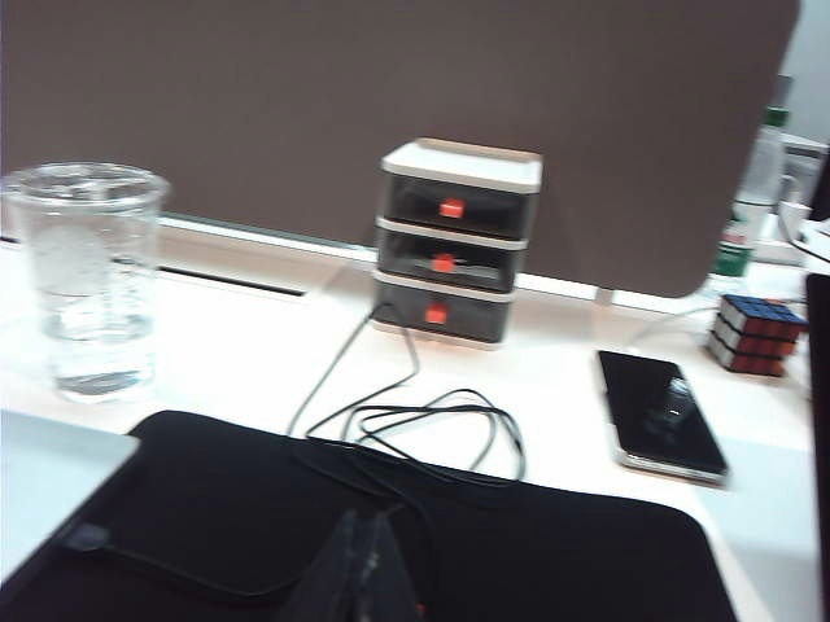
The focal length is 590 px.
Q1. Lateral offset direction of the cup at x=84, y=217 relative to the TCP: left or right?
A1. left

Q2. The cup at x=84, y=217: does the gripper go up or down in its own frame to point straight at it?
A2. down

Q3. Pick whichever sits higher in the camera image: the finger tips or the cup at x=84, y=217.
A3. the cup at x=84, y=217

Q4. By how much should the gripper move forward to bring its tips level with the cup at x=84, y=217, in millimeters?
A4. roughly 252 mm

